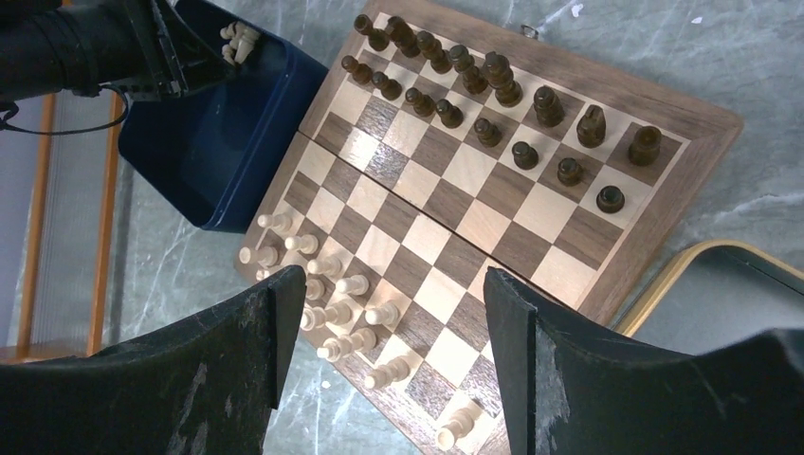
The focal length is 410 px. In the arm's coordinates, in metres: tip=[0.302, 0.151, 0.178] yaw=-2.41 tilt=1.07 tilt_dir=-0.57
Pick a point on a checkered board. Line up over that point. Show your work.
Checkered board: pixel (423, 267)
Going straight down, the gripper lands at: (494, 279)
Error right in the image ≈ -0.053 m
Error up in the image ≈ 0.008 m
Image right, in the arm's axes = (cos(yaw), sin(yaw)) = (cos(-2.41), sin(-2.41)) = (-0.744, -0.668)
Image up, in the arm's axes = (-sin(yaw), cos(yaw)) = (0.668, -0.744)
Move = error right × image right + error up × image up = -0.053 × (-0.744, -0.668) + 0.008 × (0.668, -0.744) = (0.045, 0.029) m
New position = tip + move = (0.302, 0.151) + (0.045, 0.029) = (0.347, 0.180) m
Distance to move = √(0.045² + 0.029²) = 0.054 m
Already lined up (within 0.02 m)? 0.054 ≥ 0.02, so no
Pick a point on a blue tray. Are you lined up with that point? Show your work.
Blue tray: pixel (205, 141)
Going straight down, the gripper lands at: (494, 279)
Error right in the image ≈ -0.328 m
Error up in the image ≈ 0.153 m
Image right, in the arm's axes = (cos(yaw), sin(yaw)) = (cos(-2.41), sin(-2.41)) = (-0.744, -0.668)
Image up, in the arm's axes = (-sin(yaw), cos(yaw)) = (0.668, -0.744)
Move = error right × image right + error up × image up = -0.328 × (-0.744, -0.668) + 0.153 × (0.668, -0.744) = (0.346, 0.105) m
New position = tip + move = (0.302, 0.151) + (0.346, 0.105) = (0.648, 0.256) m
Distance to move = √(0.346² + 0.105²) = 0.362 m
Lined up (within 0.02 m)? 0.362 ≥ 0.02, so no
